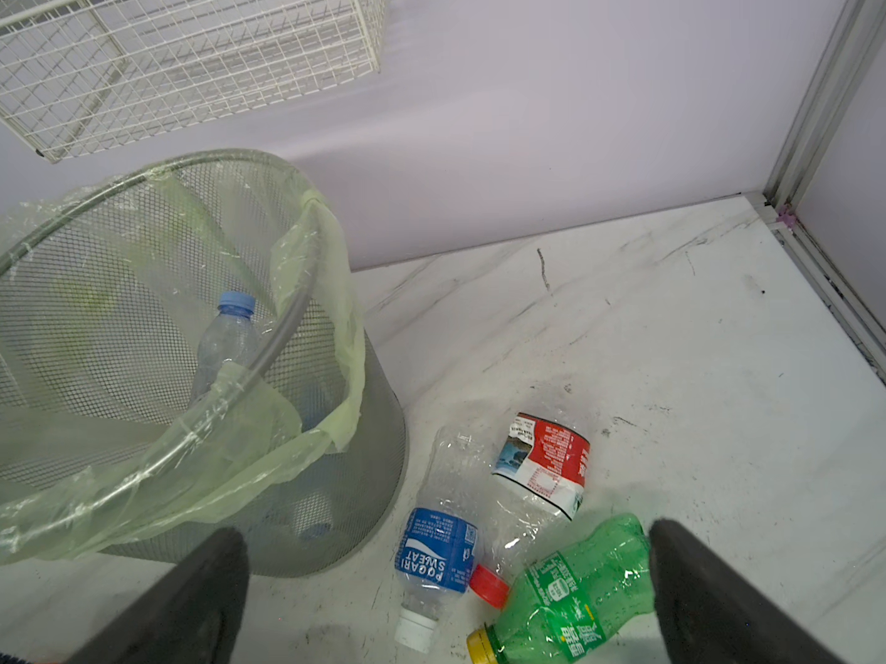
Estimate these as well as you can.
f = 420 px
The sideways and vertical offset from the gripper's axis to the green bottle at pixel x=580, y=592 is 10 centimeters to the right and 22 centimeters down.
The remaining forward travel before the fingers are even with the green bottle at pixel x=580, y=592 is 12 centimeters.
